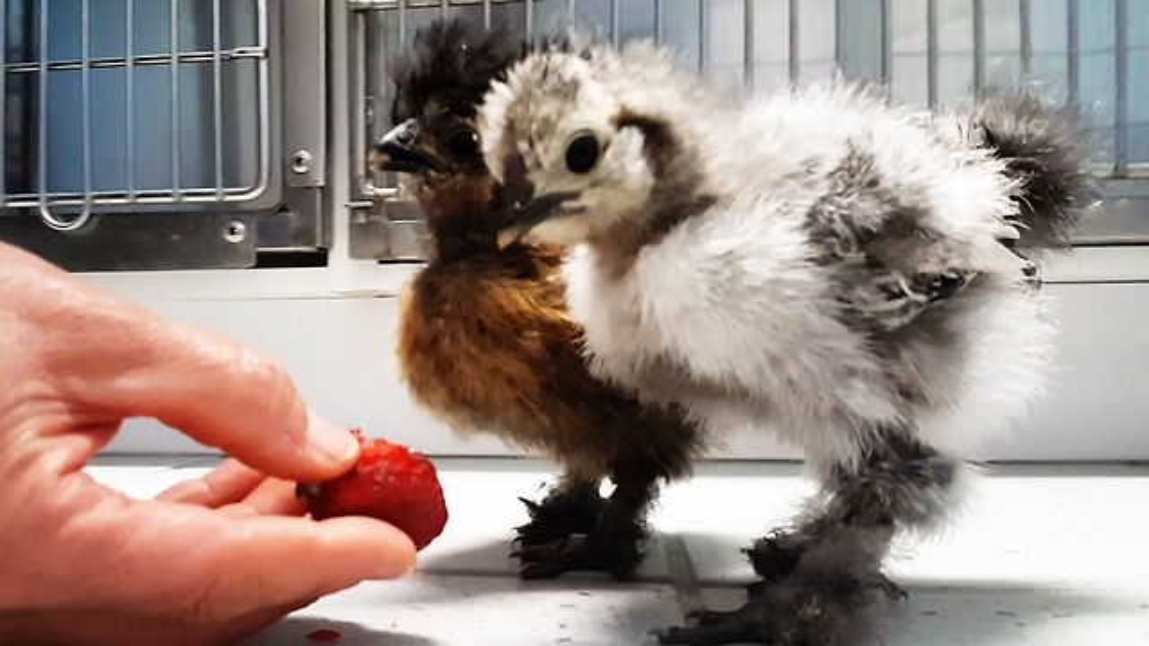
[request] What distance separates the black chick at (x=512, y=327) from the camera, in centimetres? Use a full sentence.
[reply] The estimated depth of the black chick at (x=512, y=327) from the camera is 42.5cm.
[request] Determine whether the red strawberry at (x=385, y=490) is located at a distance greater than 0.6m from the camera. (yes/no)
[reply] No.
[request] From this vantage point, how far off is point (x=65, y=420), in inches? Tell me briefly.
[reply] Measured from the camera, point (x=65, y=420) is 12.7in away.
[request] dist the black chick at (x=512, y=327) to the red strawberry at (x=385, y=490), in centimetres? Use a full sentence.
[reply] The direct distance between the black chick at (x=512, y=327) and the red strawberry at (x=385, y=490) works out to 7.8cm.
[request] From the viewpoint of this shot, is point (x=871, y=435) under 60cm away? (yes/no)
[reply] Yes.
